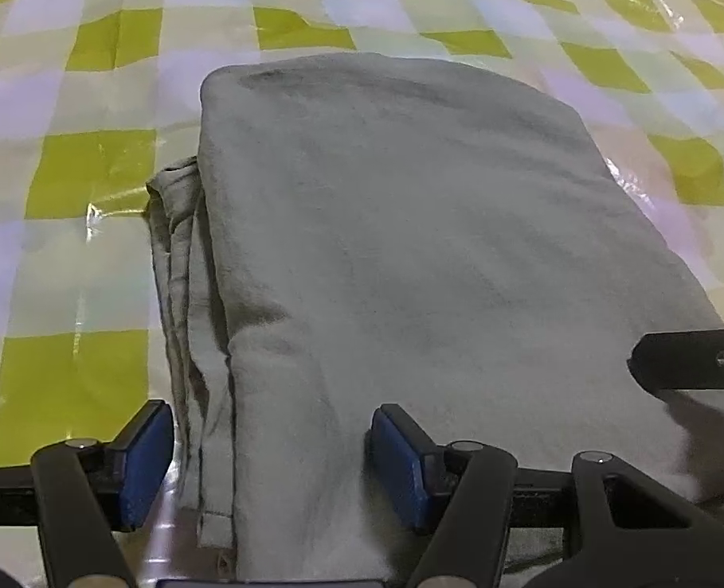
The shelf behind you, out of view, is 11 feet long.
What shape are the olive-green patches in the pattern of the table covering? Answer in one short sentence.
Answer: The olive-green patches are roughly square or rectangular.
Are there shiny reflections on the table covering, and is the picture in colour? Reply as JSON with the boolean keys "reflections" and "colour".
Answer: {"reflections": true, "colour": true}
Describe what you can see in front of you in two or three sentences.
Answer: A folded grey cloth item lies on a shiny checked covering with olive-green, white and pale purple areas. Black gripper parts with blue pads are visible along the bottom of the view, and another dark piece comes in from the right.
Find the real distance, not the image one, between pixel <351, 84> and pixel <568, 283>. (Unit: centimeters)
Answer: About 10.8 cm
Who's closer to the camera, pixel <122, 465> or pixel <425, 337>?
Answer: Pixel <122, 465>
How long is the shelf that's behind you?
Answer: 11 feet long
